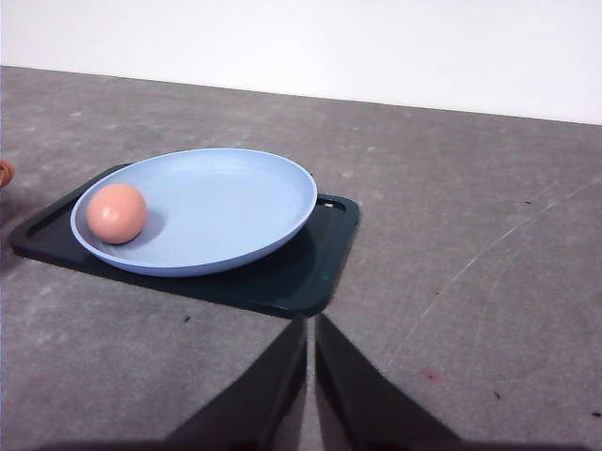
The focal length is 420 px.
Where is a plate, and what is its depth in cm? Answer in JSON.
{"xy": [224, 206], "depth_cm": 39.4}
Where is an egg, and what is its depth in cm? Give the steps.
Location: (116, 213)
Opposite edges: (117, 183), (117, 243)
Size in the image = 243 − 183 = 60 px
Actual size ≈ 5.0 cm
Distance = focal length × actual size ÷ size in the image = 420 × 5.0 ÷ 60 = 35.0 cm
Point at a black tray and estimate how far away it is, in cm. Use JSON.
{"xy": [287, 284], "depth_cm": 31.3}
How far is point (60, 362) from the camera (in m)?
0.255
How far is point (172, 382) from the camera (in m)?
0.245
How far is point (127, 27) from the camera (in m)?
0.749
